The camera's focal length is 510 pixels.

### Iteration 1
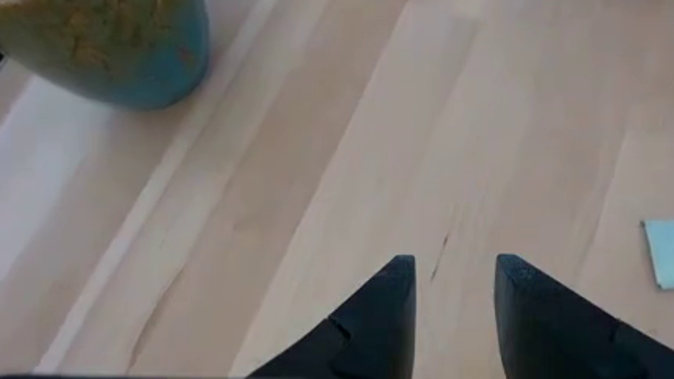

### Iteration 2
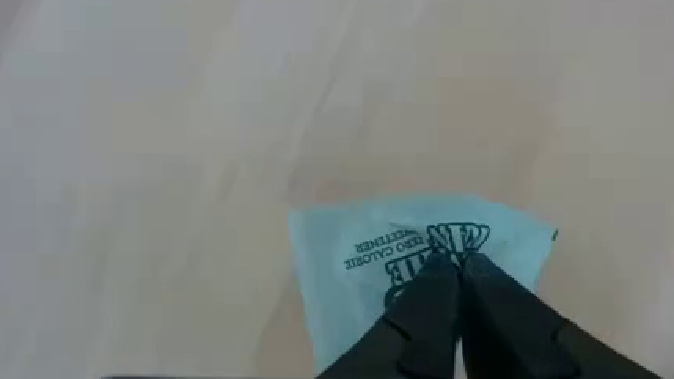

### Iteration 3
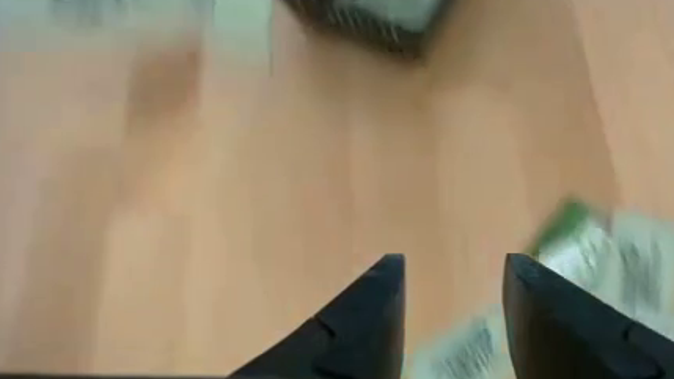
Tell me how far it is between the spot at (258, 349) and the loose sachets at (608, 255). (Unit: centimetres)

18.0 cm.

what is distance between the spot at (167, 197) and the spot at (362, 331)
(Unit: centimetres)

25.5 cm.

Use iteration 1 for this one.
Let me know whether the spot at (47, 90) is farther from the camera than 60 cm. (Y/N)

N.

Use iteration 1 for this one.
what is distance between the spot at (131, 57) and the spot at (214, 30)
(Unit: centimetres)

9.3 cm.

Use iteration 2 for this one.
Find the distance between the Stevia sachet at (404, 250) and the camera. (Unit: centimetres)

11.3 cm.

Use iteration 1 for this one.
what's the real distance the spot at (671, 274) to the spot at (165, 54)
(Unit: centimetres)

26.6 cm.

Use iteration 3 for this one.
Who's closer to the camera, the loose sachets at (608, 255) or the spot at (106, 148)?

The loose sachets at (608, 255).

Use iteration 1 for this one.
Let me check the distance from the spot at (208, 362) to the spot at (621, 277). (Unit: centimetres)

20.1 cm.

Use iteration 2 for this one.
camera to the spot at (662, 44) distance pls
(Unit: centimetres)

14.5 cm.

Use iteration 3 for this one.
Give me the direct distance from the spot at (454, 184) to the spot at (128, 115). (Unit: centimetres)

20.9 cm.

